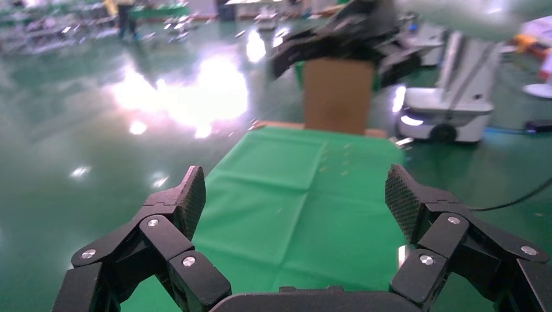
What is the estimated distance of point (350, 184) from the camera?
864 mm

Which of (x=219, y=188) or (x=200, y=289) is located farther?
(x=219, y=188)

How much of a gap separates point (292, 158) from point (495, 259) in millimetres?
864

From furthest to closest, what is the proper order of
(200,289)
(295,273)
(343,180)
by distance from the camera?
(343,180) → (295,273) → (200,289)

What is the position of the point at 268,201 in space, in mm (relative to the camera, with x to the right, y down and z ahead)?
(-23, 116, 791)

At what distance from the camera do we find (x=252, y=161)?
932 mm

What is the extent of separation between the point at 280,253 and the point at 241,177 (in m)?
0.288

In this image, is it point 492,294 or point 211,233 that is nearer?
point 492,294

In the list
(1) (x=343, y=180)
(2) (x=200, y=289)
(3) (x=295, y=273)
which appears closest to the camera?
(2) (x=200, y=289)

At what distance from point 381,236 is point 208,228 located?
43.1 centimetres

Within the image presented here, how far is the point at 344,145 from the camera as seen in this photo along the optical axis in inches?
41.15

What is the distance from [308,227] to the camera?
0.720 meters

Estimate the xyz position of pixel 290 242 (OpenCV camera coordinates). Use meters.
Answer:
(0.033, 0.199, 0.680)

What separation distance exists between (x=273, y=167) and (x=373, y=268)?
1.391ft

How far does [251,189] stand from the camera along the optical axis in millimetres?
823

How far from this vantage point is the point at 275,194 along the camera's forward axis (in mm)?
812

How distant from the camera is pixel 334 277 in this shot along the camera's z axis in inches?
23.95

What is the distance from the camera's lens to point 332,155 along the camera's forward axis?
984mm

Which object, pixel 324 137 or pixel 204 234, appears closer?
pixel 204 234

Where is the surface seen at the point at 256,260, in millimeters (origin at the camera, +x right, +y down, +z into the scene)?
(-45, 228, 634)

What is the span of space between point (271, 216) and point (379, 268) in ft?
0.933

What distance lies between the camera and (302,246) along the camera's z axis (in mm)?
672

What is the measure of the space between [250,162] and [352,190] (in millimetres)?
335
